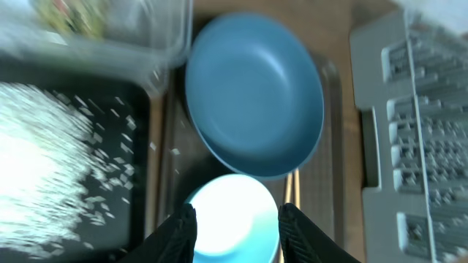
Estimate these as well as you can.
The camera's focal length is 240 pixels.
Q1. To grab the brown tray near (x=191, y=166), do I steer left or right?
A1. left

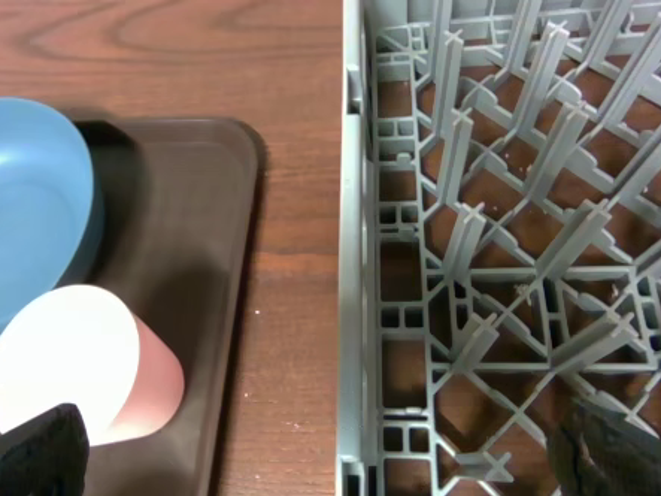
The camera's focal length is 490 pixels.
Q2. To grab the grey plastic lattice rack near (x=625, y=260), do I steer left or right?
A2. right

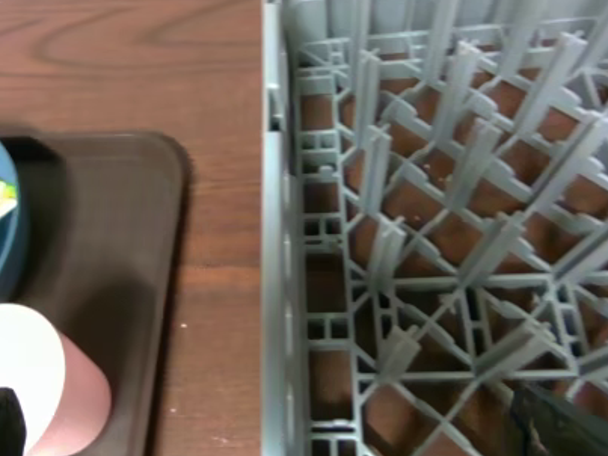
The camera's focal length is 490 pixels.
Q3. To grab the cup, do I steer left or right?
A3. left

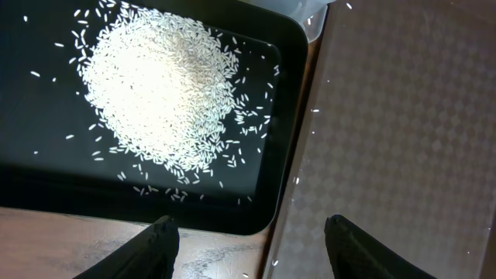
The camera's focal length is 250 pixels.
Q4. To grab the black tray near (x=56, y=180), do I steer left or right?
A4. left

